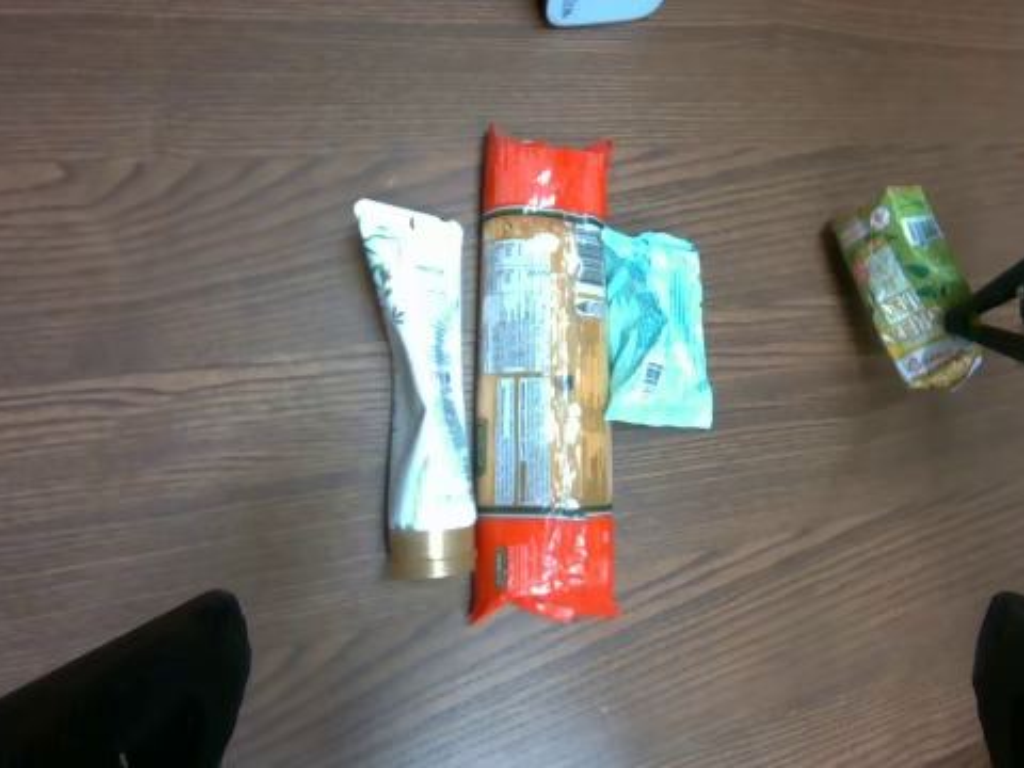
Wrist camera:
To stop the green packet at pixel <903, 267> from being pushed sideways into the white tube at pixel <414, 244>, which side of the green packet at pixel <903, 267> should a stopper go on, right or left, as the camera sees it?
Left.
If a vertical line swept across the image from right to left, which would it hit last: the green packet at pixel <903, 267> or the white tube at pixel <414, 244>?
The white tube.
